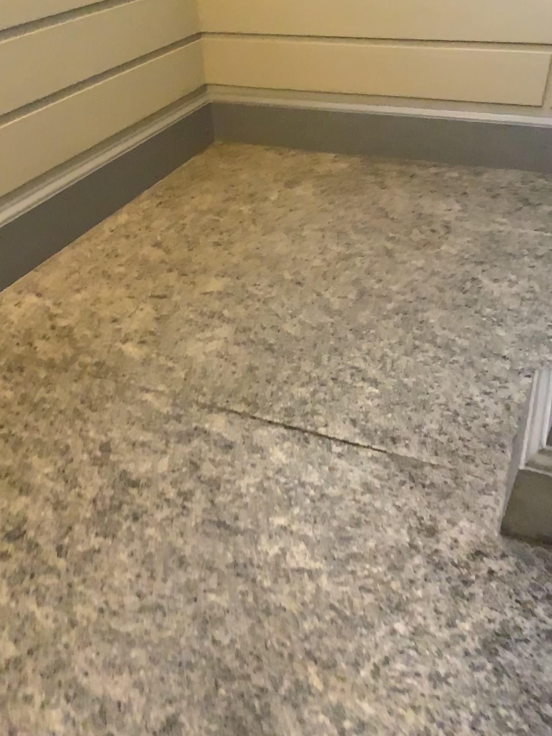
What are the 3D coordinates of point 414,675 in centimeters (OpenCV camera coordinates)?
(30, 69, 133)

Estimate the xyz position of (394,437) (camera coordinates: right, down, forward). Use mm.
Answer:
(371, 240, 1902)

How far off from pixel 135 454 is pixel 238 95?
2858 mm

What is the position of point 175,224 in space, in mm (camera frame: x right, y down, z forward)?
(-521, -712, 3201)

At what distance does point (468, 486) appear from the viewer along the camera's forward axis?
1.73m

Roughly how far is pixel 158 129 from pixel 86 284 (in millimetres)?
1332

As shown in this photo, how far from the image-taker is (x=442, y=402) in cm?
202

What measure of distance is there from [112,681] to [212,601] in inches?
11.0

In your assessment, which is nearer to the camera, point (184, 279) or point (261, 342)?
point (261, 342)

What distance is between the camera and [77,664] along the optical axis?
1394 millimetres

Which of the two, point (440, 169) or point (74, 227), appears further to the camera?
point (440, 169)

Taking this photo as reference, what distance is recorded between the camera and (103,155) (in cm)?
320

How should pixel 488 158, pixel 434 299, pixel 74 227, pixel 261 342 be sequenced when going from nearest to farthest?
pixel 261 342, pixel 434 299, pixel 74 227, pixel 488 158

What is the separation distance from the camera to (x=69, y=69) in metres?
2.87

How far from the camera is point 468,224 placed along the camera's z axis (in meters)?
3.03

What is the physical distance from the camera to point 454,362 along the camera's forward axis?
2.18 m

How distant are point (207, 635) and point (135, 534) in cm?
37

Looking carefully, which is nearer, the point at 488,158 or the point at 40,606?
the point at 40,606

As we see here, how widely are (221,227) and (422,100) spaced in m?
1.44

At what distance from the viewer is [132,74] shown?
332 centimetres

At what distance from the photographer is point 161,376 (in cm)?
220

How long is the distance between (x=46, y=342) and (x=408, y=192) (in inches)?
82.0

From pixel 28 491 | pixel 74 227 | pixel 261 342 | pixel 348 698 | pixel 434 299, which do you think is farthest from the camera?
pixel 74 227
